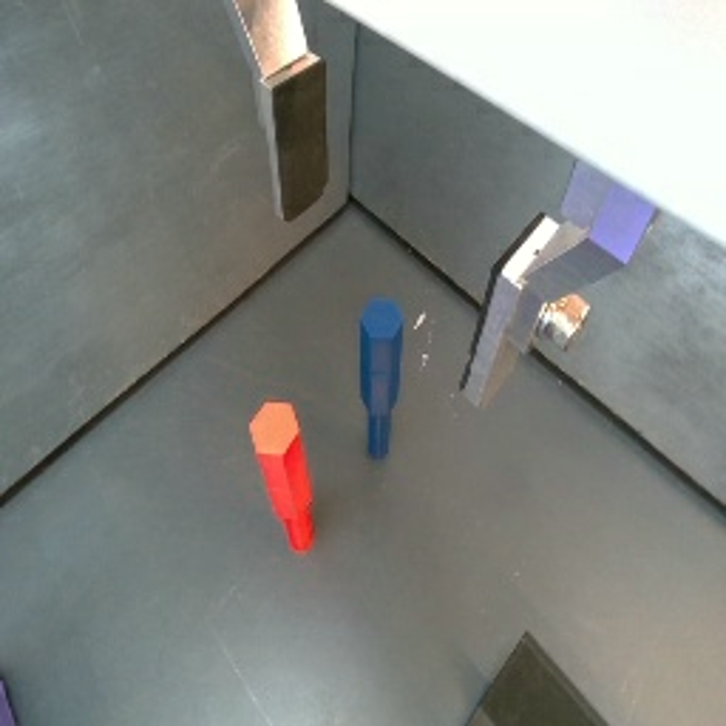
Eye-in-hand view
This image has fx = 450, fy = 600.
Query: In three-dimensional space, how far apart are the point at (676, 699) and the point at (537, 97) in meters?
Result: 0.272
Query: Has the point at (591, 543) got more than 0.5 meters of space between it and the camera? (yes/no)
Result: No
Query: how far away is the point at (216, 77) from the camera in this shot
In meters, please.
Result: 0.349
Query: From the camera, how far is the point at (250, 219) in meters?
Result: 0.370
